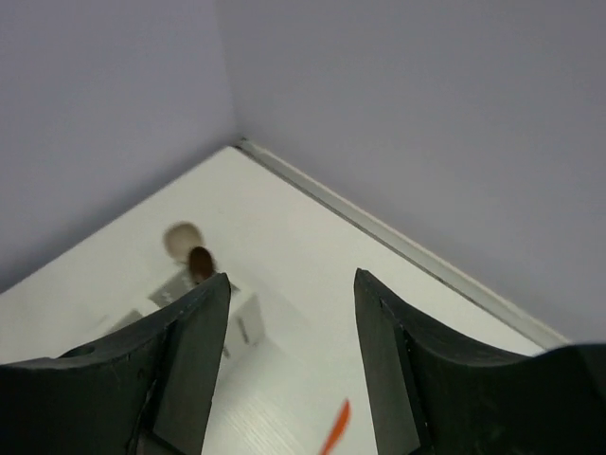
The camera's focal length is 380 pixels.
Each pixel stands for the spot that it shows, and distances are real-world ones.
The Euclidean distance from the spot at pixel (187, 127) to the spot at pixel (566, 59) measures 60 centimetres.
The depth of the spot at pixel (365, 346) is 12 centimetres.
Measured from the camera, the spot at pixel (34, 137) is 52 centimetres away.
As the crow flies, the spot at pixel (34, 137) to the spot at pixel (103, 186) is 14 centimetres.
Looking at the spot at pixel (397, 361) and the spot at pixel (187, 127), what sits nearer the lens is the spot at pixel (397, 361).
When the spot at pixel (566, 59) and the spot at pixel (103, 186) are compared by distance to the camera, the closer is the spot at pixel (566, 59).
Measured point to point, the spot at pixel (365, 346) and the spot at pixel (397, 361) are 4 centimetres apart.
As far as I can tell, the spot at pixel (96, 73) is 54 centimetres from the camera.
